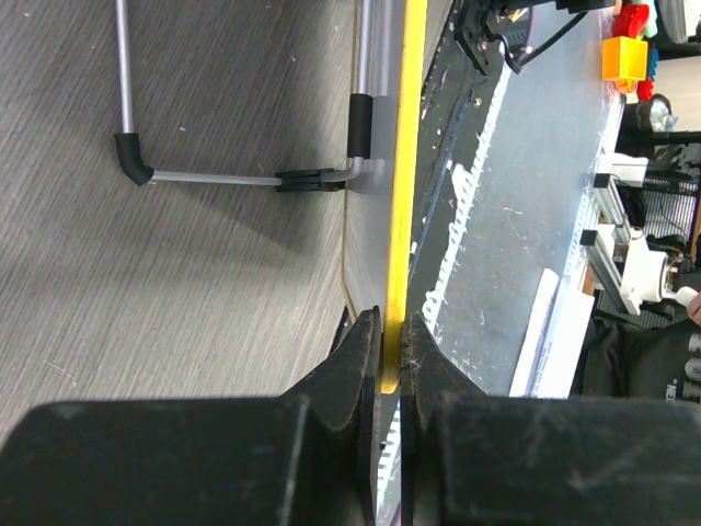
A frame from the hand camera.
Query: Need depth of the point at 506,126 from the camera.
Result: 0.546 meters
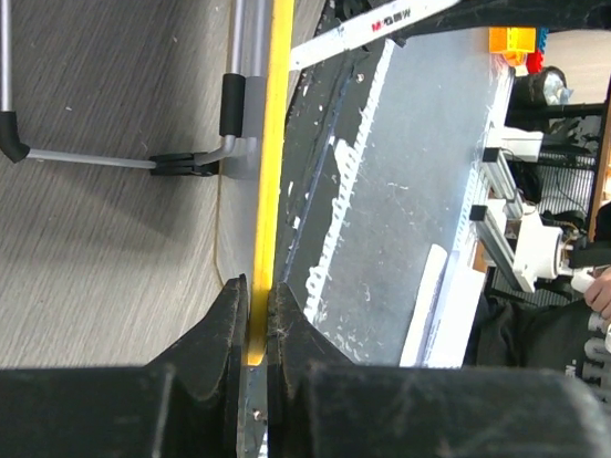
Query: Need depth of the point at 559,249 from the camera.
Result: 1.048 meters
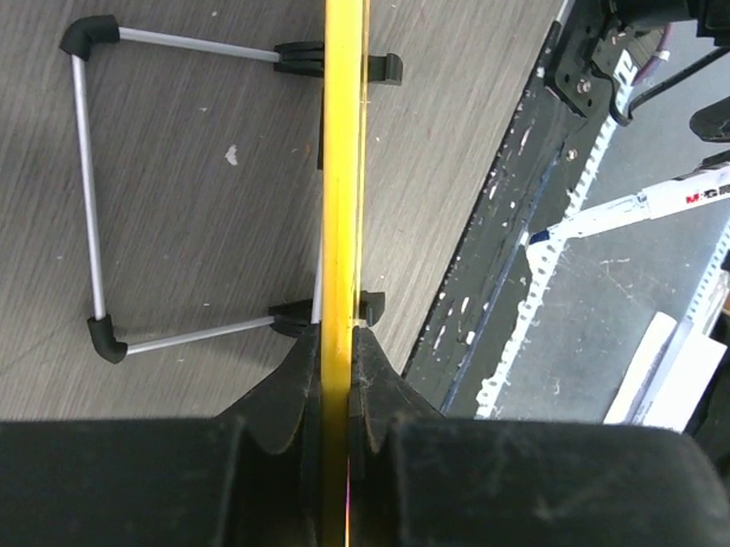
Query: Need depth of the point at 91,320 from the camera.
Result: 0.243 meters
